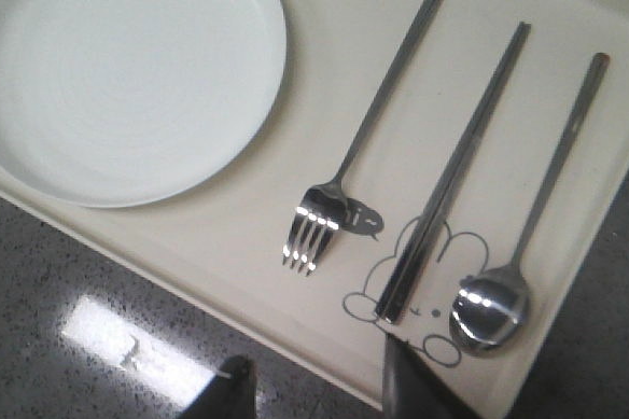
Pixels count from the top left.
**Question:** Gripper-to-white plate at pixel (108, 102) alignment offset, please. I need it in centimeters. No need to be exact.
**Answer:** 12 cm to the left / 4 cm up

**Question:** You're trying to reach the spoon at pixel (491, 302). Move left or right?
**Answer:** Right

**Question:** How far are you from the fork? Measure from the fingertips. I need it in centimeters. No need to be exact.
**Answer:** 18 cm

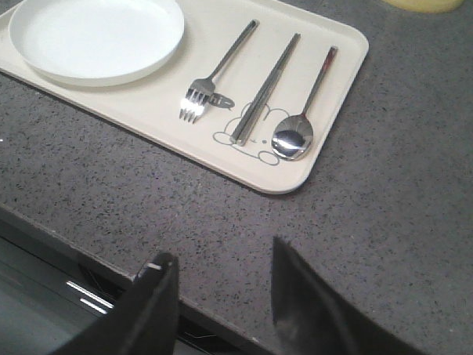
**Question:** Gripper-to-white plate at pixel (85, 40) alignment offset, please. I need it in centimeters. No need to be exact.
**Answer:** 16 cm to the left / 6 cm up

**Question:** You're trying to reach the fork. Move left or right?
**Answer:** Left

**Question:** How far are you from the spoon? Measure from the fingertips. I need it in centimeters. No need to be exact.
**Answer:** 26 cm

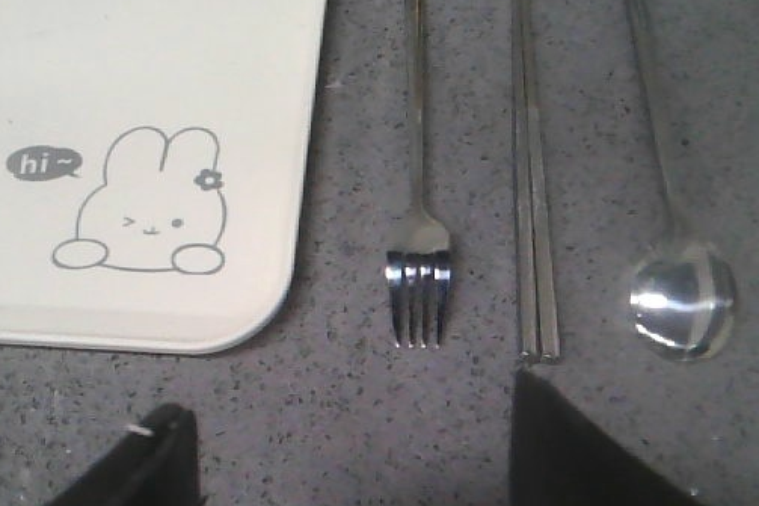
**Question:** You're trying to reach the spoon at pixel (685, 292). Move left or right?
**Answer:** Right

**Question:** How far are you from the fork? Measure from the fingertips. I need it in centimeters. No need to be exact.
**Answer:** 17 cm

